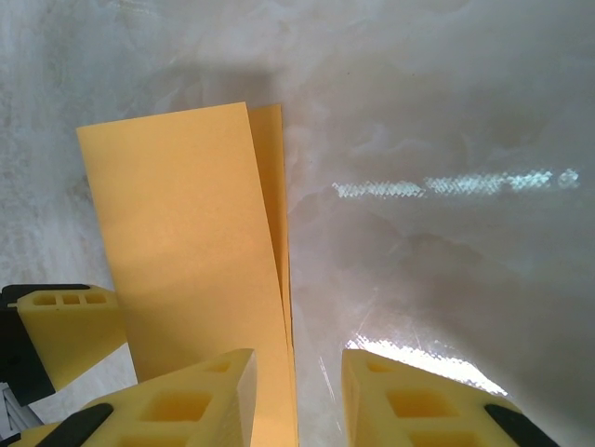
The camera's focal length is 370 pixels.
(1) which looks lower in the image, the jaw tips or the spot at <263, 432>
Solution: The spot at <263, 432>
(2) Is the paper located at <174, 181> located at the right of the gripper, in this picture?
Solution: No
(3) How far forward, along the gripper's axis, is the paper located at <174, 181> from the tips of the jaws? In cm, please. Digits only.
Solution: 6.0
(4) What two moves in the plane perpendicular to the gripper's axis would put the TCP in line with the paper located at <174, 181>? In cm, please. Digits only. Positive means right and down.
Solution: -4.6, -2.9
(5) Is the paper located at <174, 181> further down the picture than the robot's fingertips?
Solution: No
